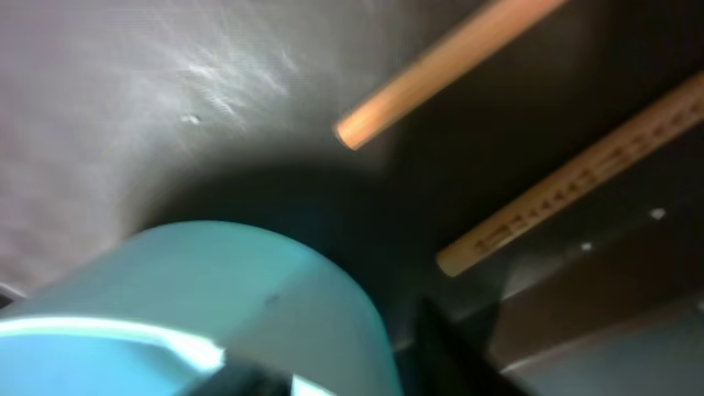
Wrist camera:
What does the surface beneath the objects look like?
Dark and slightly shiny
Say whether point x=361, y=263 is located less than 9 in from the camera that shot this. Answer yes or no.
Yes
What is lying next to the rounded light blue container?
Two thin wooden sticks
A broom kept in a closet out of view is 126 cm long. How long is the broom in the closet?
The broom in the closet is 126 cm long.
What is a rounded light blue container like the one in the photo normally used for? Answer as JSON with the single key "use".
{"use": "holding food or drink"}
